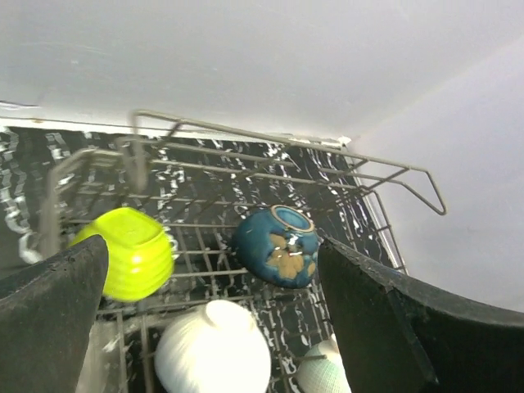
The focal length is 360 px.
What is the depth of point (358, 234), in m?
0.768
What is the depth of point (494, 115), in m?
0.691
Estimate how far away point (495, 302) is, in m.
0.699
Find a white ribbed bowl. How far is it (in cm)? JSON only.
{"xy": [212, 359], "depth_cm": 31.8}
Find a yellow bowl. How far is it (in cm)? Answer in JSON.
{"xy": [140, 254], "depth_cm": 33.4}
